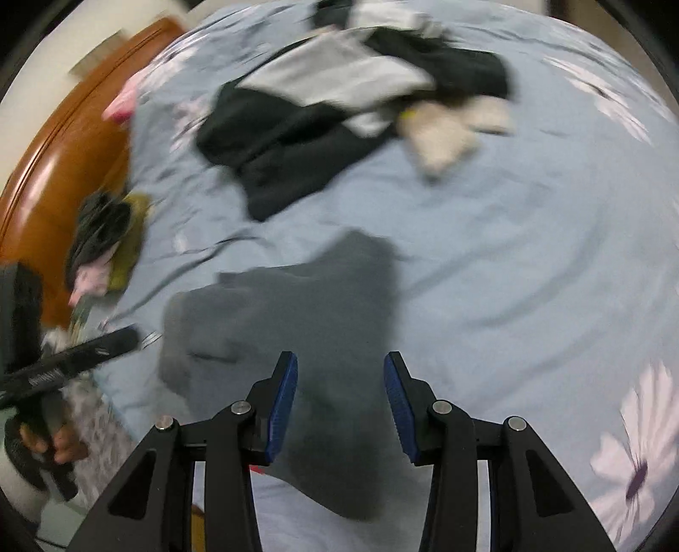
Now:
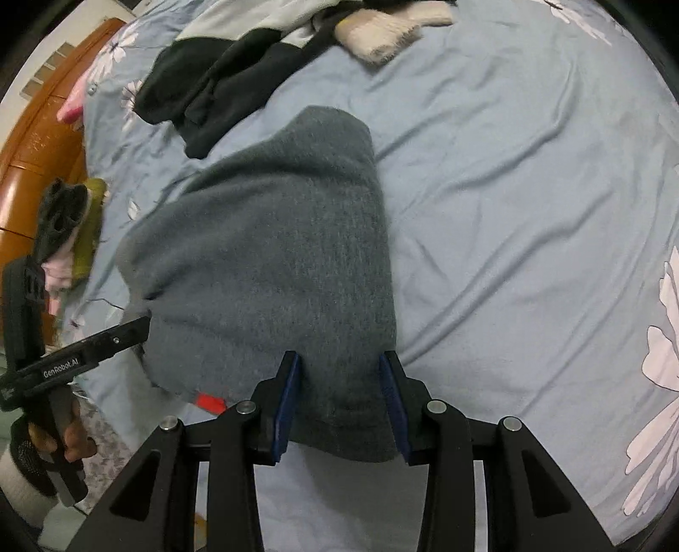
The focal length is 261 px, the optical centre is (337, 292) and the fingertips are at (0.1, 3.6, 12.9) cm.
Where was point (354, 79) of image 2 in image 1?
[412, 187]
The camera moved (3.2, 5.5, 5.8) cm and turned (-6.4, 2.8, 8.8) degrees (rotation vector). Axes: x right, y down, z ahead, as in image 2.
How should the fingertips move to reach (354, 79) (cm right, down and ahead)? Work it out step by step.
In image 1: (412, 187)
Lens distortion: too large to triangulate
Estimated depth ≈ 18.9 cm
Right of the camera ≈ 1.7 cm
Down from the camera ≈ -20.5 cm
From the fingertips = (right, down, depth) - fingertips = (1.7, -20.5, 18.9) - (0.1, 3.6, 12.9) = (1.6, -24.1, 6.0) cm
Between the fingers? no
